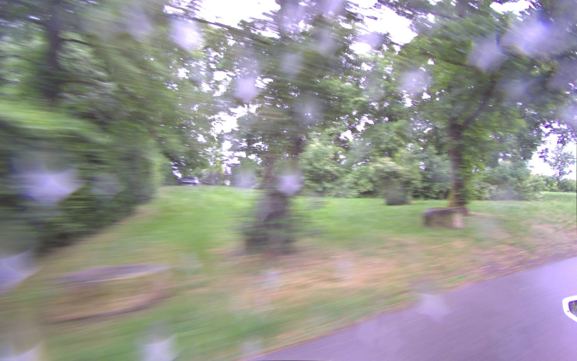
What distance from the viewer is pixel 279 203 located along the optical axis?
4.97 metres

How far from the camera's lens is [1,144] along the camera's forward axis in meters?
3.82

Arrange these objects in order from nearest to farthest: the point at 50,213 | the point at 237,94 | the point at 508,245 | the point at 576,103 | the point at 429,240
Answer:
the point at 237,94 < the point at 50,213 < the point at 429,240 < the point at 508,245 < the point at 576,103

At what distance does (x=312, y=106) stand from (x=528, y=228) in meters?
6.97

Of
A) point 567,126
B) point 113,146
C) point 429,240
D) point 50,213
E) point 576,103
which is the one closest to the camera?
point 50,213

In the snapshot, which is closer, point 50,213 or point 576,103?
point 50,213

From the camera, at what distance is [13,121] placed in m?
3.85

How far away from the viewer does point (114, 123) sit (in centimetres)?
1169

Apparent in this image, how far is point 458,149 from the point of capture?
977 centimetres

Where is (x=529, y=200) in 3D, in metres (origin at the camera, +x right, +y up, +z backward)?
(10.94, -0.79, -13.58)

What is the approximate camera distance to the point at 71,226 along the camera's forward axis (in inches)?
236

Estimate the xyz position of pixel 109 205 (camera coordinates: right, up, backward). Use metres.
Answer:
(-4.87, -0.60, -7.94)

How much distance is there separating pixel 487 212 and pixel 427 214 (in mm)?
3292

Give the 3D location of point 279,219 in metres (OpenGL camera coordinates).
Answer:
(-0.19, -0.58, -4.84)

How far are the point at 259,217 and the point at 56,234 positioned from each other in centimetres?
395

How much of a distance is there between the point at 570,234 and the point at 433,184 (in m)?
8.09

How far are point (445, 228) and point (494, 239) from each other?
39.0 inches

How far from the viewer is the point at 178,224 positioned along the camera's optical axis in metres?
7.91

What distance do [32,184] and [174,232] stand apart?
275cm

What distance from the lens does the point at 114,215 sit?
8.53 meters

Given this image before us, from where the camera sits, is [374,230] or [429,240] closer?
[429,240]

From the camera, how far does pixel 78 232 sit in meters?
6.26

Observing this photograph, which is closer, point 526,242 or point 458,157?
point 526,242
